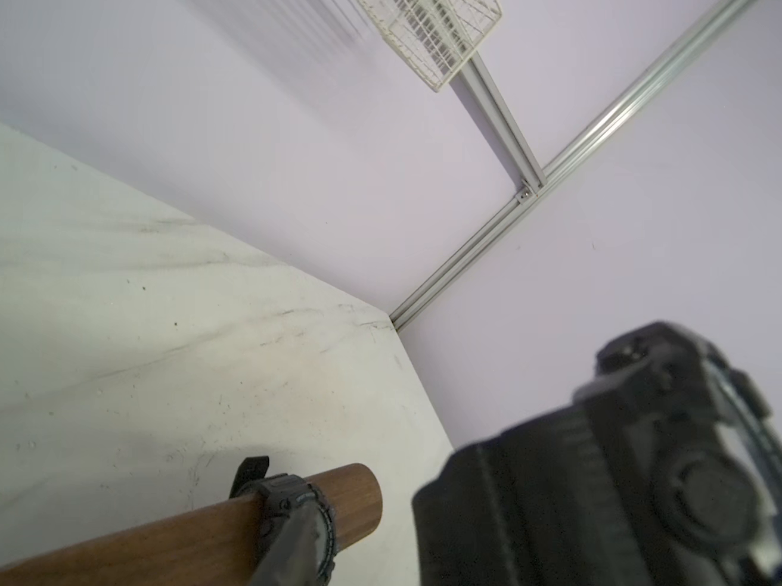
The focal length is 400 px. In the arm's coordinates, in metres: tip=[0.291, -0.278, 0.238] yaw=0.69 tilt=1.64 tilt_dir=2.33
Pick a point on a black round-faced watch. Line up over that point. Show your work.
Black round-faced watch: at (287, 492)
Spot straight below the gripper: (395, 531)
Offset right in the picture ≈ 0.025 m, after correcting for the viewing angle (in raw pixels, the point is left of the landing spot)
Offset up in the picture ≈ 0.109 m
Picture right, in the arm's axes = (cos(yaw), sin(yaw)) = (cos(0.69), sin(0.69)) = (0.771, 0.637)
Picture up, in the arm's axes = (-sin(yaw), cos(yaw)) = (-0.637, 0.771)
Move = offset right * picture right + offset up * picture up = 0.025 * (0.771, 0.637) + 0.109 * (-0.637, 0.771) = (-0.050, 0.100) m
Target = tip + move = (0.291, -0.278) + (-0.050, 0.100) = (0.241, -0.178) m
Distance to move = sqrt((-0.050)^2 + 0.100^2) = 0.112 m
Lined up before moving (within 0.02 m)? 0.112 >= 0.02, so no
